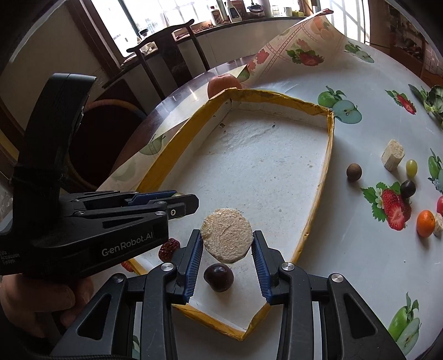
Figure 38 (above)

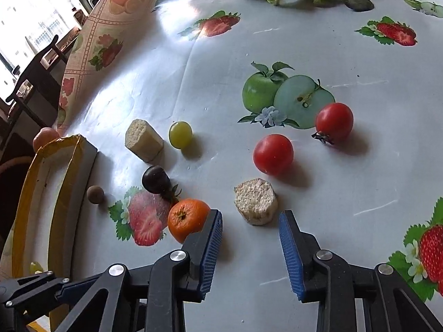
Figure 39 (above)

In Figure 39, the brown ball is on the left.
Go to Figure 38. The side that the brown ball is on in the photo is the right.
